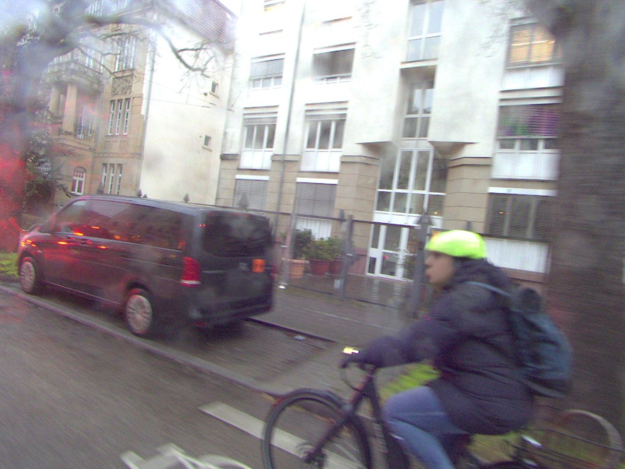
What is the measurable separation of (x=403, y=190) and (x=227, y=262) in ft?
37.2

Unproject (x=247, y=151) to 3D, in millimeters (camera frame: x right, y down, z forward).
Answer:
(-3210, -3999, 19620)

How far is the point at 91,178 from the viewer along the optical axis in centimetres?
2671

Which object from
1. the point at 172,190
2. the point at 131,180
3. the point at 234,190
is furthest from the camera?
the point at 172,190

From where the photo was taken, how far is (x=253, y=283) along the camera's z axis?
19.0 ft

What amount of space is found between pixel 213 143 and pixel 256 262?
83.2ft

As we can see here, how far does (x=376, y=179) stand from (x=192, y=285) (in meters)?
12.1

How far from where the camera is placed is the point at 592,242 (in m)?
3.06

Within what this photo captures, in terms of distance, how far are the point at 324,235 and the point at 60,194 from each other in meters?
18.6

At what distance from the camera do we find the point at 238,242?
5.65 metres

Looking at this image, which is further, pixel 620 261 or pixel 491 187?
pixel 491 187

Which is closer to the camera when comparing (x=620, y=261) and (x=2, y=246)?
(x=620, y=261)

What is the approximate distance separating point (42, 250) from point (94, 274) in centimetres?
165

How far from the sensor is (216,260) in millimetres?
5103

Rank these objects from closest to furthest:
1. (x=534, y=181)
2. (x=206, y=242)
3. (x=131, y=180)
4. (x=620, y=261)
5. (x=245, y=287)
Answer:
(x=620, y=261) < (x=206, y=242) < (x=245, y=287) < (x=534, y=181) < (x=131, y=180)

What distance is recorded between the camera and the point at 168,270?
506cm

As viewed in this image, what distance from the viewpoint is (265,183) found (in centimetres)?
1865

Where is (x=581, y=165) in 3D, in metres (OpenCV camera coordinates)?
(2.31, -0.57, 3.20)

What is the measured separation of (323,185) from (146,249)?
12113 millimetres

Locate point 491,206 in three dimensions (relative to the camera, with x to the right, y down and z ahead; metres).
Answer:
(6.26, -0.95, 13.16)

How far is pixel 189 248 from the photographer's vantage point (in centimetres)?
496

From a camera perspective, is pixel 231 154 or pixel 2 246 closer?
pixel 2 246

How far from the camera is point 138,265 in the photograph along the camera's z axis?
209 inches
